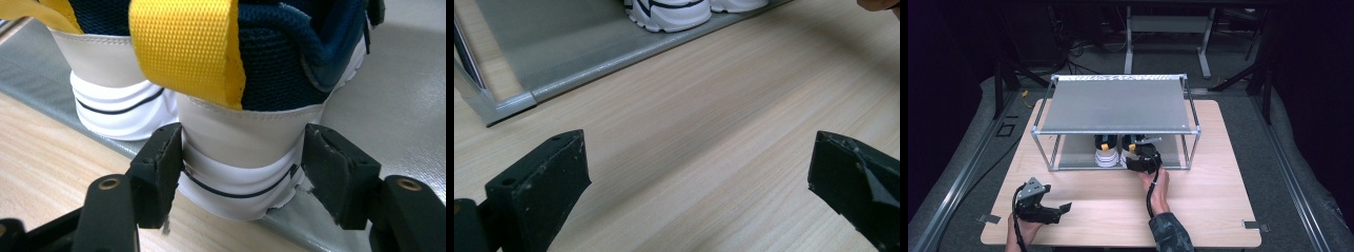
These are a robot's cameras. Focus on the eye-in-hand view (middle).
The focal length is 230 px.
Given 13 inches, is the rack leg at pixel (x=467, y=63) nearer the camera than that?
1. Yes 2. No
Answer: 1
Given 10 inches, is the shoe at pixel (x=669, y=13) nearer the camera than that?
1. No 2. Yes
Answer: 2
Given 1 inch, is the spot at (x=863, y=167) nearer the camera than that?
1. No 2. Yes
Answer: 1
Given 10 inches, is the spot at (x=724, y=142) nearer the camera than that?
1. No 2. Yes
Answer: 2
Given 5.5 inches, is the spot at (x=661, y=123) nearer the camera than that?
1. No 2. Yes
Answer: 1
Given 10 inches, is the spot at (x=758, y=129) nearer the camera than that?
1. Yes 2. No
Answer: 1
